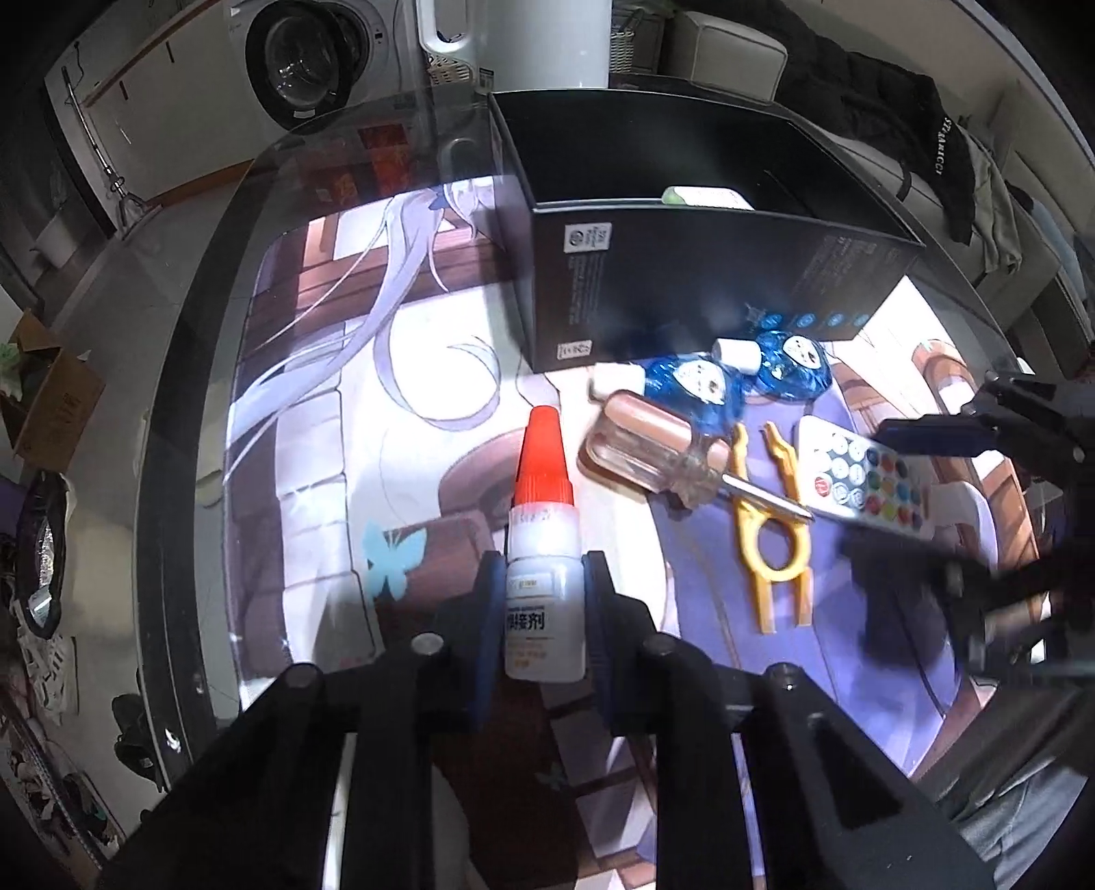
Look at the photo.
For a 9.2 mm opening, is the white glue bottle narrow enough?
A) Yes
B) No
B
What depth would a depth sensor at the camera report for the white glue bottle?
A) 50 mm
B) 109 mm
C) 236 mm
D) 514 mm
B
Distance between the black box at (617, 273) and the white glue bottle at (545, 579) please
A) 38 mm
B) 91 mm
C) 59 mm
B
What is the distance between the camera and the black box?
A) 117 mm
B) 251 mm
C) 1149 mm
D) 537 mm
A
